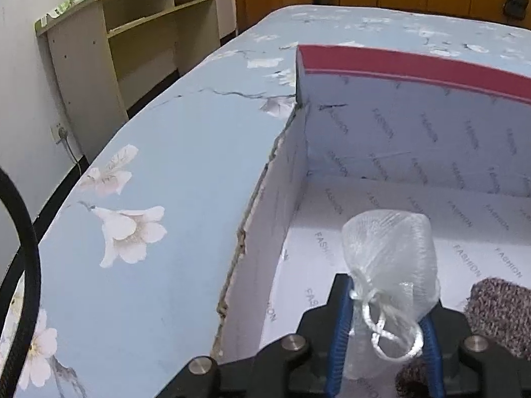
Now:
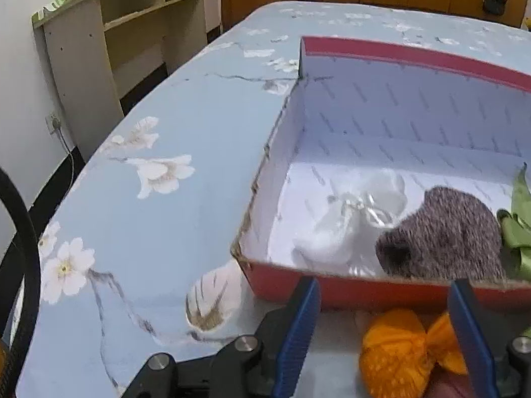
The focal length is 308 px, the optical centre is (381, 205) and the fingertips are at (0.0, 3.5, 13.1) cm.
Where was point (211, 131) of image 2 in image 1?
[193, 171]
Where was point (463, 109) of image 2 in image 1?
[520, 146]
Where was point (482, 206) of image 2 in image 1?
out of view
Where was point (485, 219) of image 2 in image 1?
out of view
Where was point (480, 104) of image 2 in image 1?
out of view
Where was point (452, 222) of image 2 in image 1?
[510, 346]
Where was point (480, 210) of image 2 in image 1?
out of view
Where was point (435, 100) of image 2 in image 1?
[483, 134]
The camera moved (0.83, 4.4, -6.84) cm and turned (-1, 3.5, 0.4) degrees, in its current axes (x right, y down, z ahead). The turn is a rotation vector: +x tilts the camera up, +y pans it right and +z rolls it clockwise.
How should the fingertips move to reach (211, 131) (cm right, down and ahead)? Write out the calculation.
In image 1: (193, 171)
Lens distortion: significant, but it mostly cancels in the depth
Without the rotation = (193, 171) rotated by (1, -3.5, -0.4) degrees = (165, 165)
Disparity in x = 165 - 211 = -46 px
Pixels from centre = 165 - 381 = -216 px
Depth = (focal length * move right - pixels from centre * move ahead) / disparity = (308 * 0.83 - (-216) * (-6.84)) / (-46) = (255.64 - 1477.44) / (-46) = -1221.8 / (-46) = 26.6 cm
Right of the camera: about -16.8 cm
Down from the camera: about -7.2 cm
From the fingertips = (right, down, depth) - fingertips = (-16.8, -7.2, 26.6) - (0.0, 3.5, 13.1) = (-16.8, -10.7, 13.5) cm
If I closed now, would that point be between the fingertips? no
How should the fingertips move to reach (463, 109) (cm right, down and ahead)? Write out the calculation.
In image 1: (520, 146)
Lens distortion: too large to triangulate
Depth by eye: about 25.3 cm
Right of the camera: about 7.2 cm
Down from the camera: about -8.4 cm
From the fingertips = (right, down, depth) - fingertips = (7.2, -8.4, 25.3) - (0.0, 3.5, 13.1) = (7.2, -11.9, 12.2) cm
If I closed now, would that point be between the fingertips? no
